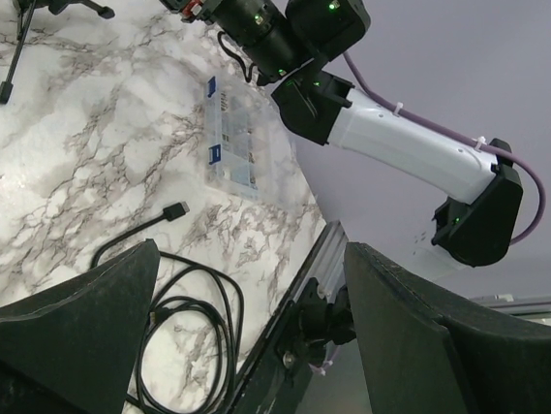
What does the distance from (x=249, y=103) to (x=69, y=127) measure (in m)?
0.378

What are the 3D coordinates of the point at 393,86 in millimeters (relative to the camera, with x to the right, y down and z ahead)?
(230, -234, 737)

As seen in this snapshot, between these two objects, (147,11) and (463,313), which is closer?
(463,313)

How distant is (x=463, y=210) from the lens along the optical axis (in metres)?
0.443

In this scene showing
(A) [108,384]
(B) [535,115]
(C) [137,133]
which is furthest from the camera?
(B) [535,115]

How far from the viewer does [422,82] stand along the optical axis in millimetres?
713

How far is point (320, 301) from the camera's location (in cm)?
76.4

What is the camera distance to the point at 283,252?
2.356 ft

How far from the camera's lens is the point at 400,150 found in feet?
1.381

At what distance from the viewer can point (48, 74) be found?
1.352 feet

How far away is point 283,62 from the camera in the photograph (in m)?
0.406

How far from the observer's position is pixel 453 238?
44.9 centimetres

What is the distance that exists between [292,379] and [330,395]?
0.438ft

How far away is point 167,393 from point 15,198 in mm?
274

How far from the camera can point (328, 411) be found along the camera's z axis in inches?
28.08

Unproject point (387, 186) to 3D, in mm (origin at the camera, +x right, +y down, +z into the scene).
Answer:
(249, -45, 845)

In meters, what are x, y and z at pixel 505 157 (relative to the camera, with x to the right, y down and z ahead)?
(0.256, -0.055, 0.423)

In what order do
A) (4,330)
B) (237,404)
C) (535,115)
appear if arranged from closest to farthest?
1. (4,330)
2. (237,404)
3. (535,115)

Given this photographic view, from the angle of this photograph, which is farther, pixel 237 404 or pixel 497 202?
pixel 237 404

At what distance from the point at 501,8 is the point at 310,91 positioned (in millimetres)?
437

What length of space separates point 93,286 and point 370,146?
376 millimetres

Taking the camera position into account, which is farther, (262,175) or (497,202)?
(262,175)

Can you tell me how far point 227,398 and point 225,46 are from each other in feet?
1.965
